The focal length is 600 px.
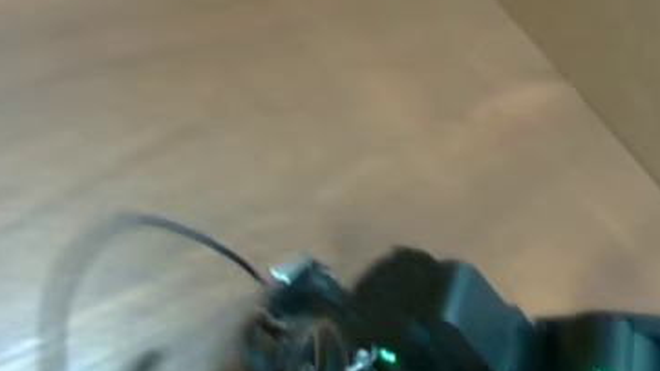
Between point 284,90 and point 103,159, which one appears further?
point 284,90

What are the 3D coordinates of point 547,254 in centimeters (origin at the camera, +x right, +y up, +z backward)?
(25.9, -8.3, -70.0)

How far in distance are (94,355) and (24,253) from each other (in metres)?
0.097

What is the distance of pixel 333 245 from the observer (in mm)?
582

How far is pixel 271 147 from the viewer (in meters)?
0.611

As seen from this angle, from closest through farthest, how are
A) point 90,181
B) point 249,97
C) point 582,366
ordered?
1. point 582,366
2. point 90,181
3. point 249,97

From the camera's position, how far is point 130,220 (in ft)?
1.676

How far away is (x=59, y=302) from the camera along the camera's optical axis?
455 millimetres

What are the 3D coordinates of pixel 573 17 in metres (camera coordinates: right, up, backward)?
(0.366, 0.253, -0.880)

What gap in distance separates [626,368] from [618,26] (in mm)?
703

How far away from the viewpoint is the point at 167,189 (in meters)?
0.539

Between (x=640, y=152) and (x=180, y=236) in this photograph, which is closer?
(x=180, y=236)

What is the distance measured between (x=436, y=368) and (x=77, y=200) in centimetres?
34.9

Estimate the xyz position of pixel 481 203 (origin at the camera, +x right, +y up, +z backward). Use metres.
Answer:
(0.179, -0.021, -0.696)

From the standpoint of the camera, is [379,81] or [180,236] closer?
[180,236]

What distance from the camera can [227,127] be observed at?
0.602 meters

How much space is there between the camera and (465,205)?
2.244 ft

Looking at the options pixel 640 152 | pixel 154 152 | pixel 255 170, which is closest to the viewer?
pixel 154 152

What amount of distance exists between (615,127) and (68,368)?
31.64 inches

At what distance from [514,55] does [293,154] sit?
445 millimetres

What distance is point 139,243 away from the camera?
1.651ft

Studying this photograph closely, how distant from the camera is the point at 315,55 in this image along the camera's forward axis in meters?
0.707

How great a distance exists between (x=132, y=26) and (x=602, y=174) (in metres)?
0.643
